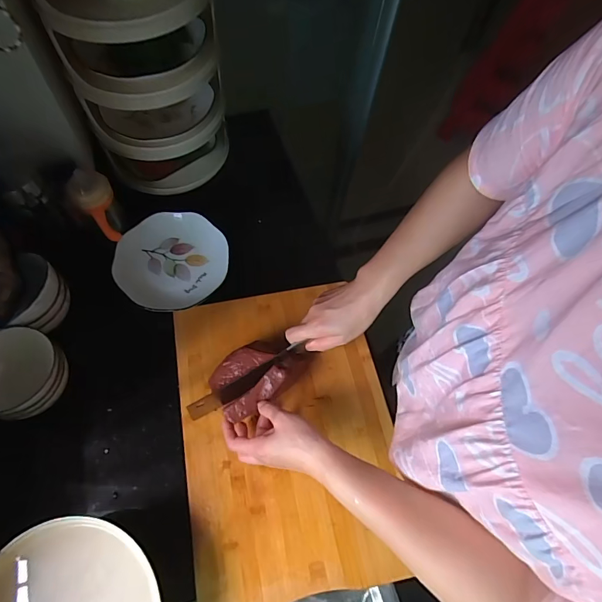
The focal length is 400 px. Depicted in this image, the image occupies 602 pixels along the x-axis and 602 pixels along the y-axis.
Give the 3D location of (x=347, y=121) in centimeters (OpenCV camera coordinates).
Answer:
(13.5, -54.5, 119.3)

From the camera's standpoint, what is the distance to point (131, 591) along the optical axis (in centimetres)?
41.8

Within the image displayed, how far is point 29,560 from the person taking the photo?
0.409 m

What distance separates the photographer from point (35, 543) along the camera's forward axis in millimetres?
414

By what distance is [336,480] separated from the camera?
0.415 metres

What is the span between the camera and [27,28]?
0.453 meters

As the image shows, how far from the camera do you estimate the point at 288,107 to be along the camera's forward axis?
98.7 cm

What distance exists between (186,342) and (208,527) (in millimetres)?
248

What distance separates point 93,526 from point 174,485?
12.7 cm

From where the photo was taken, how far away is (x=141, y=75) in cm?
53.0

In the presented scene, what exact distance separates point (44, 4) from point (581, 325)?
2.144 ft

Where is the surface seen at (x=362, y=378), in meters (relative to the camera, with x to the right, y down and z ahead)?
(0.088, 0.113, 0.605)

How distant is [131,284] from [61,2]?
1.246 ft

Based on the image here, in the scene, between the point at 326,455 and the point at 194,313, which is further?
the point at 194,313

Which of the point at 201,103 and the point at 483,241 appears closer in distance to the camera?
the point at 483,241

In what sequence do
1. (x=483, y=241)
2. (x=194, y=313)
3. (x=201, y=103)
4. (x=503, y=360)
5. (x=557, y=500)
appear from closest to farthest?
(x=557, y=500), (x=503, y=360), (x=483, y=241), (x=194, y=313), (x=201, y=103)

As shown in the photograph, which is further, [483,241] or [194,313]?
[194,313]

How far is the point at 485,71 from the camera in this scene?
157.5cm

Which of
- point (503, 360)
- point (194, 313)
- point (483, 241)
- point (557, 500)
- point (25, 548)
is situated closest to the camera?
point (557, 500)

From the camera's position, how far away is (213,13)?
57.4 cm

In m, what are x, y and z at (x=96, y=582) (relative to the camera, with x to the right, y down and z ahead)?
(-0.219, 0.299, 0.417)

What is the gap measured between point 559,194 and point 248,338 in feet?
1.474

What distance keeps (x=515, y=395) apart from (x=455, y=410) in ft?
0.248
